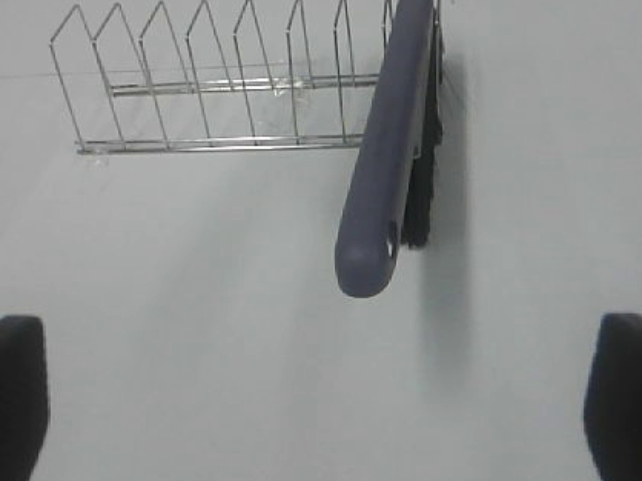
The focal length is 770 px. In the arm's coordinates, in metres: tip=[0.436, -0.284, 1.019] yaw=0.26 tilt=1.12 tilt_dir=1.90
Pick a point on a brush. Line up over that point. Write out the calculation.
Brush: pixel (383, 134)
Where the gripper would land: below the image
Offset right in the image ≈ 0.018 m
Offset up in the image ≈ 0.245 m
Image right, in the arm's axes = (cos(yaw), sin(yaw)) = (cos(0.26), sin(0.26)) = (0.966, 0.257)
Image up, in the arm's axes = (-sin(yaw), cos(yaw)) = (-0.257, 0.966)
Move = offset right * image right + offset up * image up = 0.018 * (0.966, 0.257) + 0.245 * (-0.257, 0.966) = (-0.046, 0.241) m
Target = tip + move = (0.436, -0.284) + (-0.046, 0.241) = (0.390, -0.043) m
Distance to move = sqrt((-0.046)^2 + 0.241^2) = 0.245 m
Lined up already (within 0.02 m)? 0.245 >= 0.02, so no
